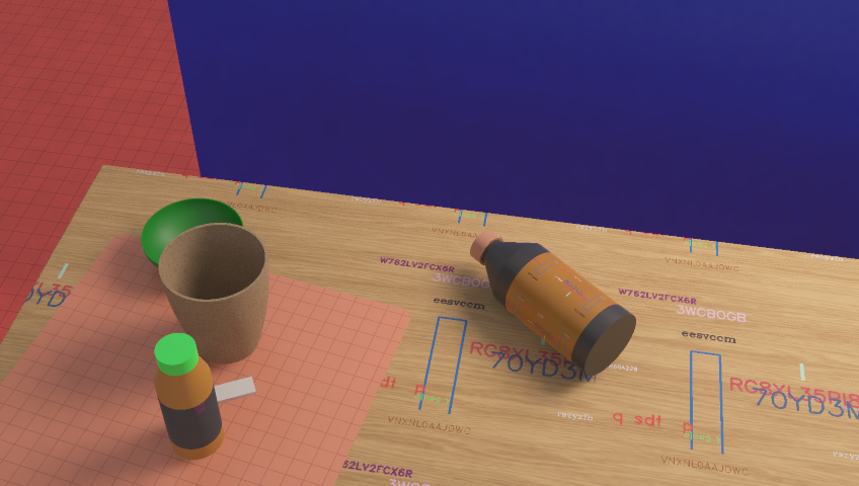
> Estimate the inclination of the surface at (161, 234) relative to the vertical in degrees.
42°
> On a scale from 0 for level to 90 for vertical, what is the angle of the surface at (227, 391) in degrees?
0°
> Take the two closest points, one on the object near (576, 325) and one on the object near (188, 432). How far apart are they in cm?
25.6 centimetres
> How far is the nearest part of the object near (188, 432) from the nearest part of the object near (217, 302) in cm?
3.8 centimetres
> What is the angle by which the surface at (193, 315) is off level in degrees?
85°
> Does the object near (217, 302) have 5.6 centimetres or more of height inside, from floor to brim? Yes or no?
yes
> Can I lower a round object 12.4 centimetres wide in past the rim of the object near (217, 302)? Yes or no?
no
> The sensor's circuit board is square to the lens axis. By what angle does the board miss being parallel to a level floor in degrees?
44°
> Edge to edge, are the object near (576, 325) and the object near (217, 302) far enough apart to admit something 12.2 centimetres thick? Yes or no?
yes
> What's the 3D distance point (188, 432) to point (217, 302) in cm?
10.3 centimetres
